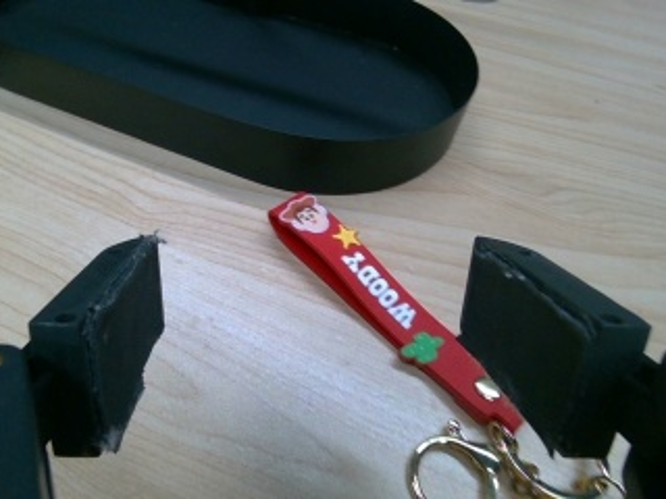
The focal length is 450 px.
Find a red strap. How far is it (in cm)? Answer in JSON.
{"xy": [323, 244], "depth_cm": 16.4}
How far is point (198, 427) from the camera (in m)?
0.133
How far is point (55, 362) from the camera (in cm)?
6.7
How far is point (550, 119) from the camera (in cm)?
24.8
